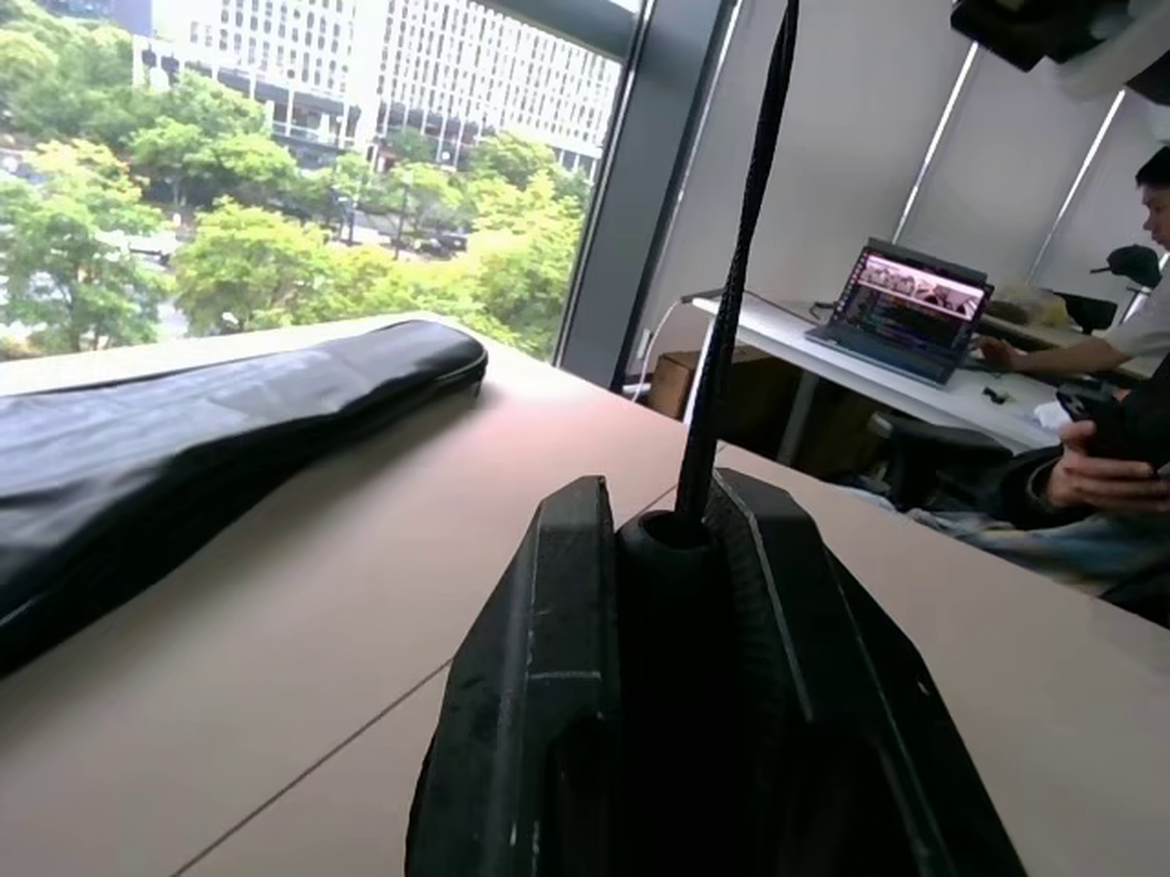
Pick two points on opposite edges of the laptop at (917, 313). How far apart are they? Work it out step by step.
Real span ≈ 25.4 cm
Edges: (845, 287), (972, 334)
Apparent span = √((972 - 845)² + (334 - 287)²) = 135 px
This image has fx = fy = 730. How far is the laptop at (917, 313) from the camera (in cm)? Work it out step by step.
Distance = focal length × real span / apparent span = 730 × 25.4 / 135 = 137.3 cm
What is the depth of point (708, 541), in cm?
8.2
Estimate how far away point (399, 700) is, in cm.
30.2
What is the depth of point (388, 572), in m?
0.38
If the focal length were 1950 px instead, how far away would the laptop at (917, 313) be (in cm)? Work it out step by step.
Distance = focal length × real span / apparent span = 1950 × 25.4 / 135 = 366.9 cm
